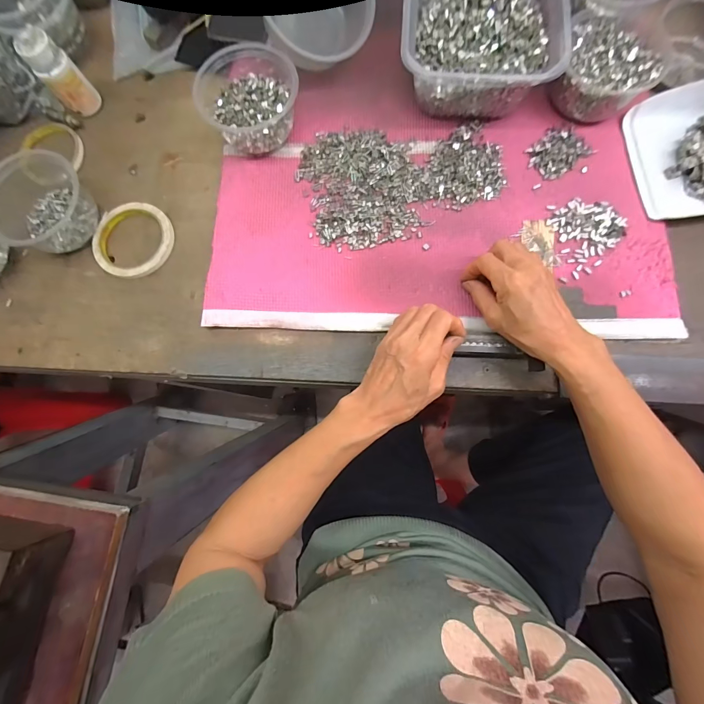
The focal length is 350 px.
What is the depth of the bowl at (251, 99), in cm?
42.7
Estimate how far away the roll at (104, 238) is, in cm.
44.0
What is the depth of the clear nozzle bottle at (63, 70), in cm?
44.5
